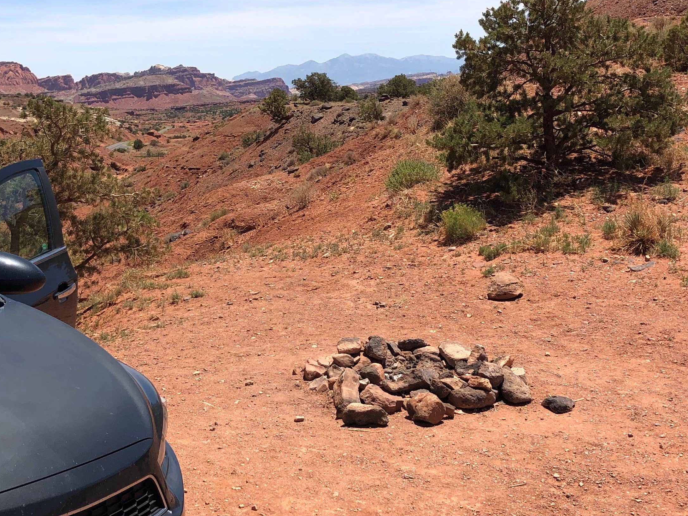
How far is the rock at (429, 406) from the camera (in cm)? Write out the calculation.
Edges: (405, 407), (454, 408)
Physical span ≈ 36.4 cm
Span in the image = √((454 − 405)² + (408 − 407)²) = 49 px
Focal length ≈ 770 px
Depth = focal length × physical span / span in the image = 770 × 36.4 / 49 = 572.0 cm
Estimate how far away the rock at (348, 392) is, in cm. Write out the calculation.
Edges: (343, 369), (341, 417)
Physical span ≈ 38.0 cm
Span in the image = √((343 − 341)² + (417 − 369)²) = 48 px
Depth = focal length × physical span / span in the image = 770 × 38.0 / 48 = 609.6 cm
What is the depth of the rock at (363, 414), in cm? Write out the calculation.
Edges: (342, 415), (388, 415)
Physical span ≈ 33.9 cm
Span in the image = 388 − 342 = 46 px
Depth = focal length × physical span / span in the image = 770 × 33.9 / 46 = 567.5 cm
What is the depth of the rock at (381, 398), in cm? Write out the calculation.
Edges: (361, 390), (402, 408)
Physical span ≈ 33.8 cm
Span in the image = √((402 − 361)² + (408 − 390)²) = 45 px
Depth = focal length × physical span / span in the image = 770 × 33.8 / 45 = 578.4 cm
